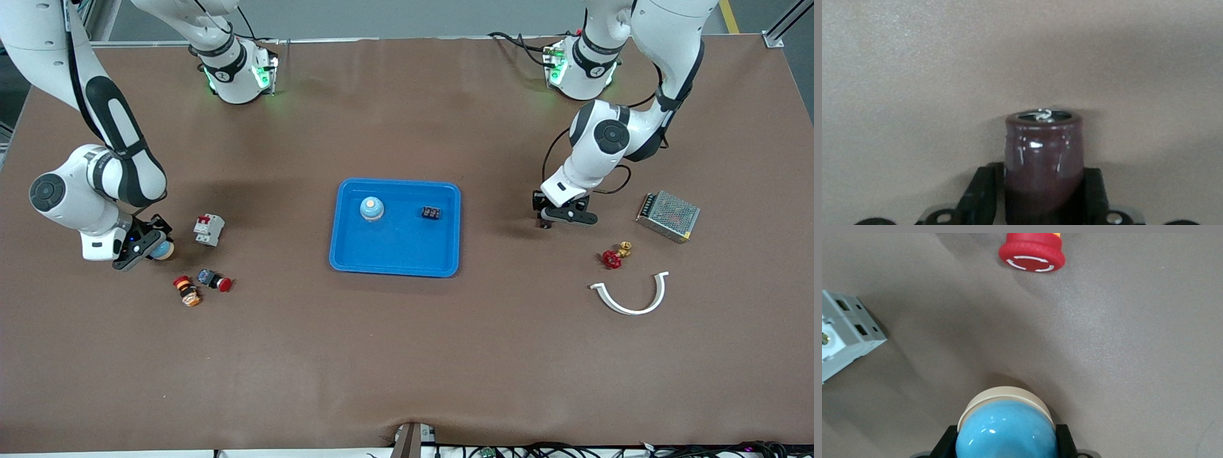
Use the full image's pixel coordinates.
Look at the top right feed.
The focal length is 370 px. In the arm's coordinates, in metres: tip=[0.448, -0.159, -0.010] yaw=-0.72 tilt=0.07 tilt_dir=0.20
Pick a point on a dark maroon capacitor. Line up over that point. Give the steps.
Dark maroon capacitor: at (1044, 158)
Where the gripper would land: (1037, 202)
Gap right in the image: about 0.004 m
Gap up in the image: about 0.027 m
Image right, in the arm's axes = (cos(yaw), sin(yaw)) = (cos(-0.72), sin(-0.72)) = (0.752, -0.659)
Image up, in the arm's axes = (-sin(yaw), cos(yaw)) = (0.659, 0.752)
Move = gap right * image right + gap up * image up = 0.004 * (0.752, -0.659) + 0.027 * (0.659, 0.752) = (0.021, 0.018) m
Goal = tip + move = (0.448, -0.159) + (0.021, 0.018) = (0.469, -0.141) m
Distance to move = sqrt(0.021^2 + 0.018^2) = 0.028 m
Lined up already (within 0.02 m)? 0.028 >= 0.02, so no
